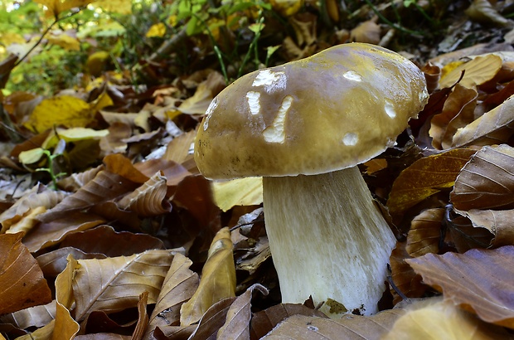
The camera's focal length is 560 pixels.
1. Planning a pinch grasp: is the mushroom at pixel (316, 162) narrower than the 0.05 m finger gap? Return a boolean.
False
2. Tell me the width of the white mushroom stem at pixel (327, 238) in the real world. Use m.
0.058
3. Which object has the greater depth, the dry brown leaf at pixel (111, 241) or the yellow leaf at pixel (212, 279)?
dry brown leaf
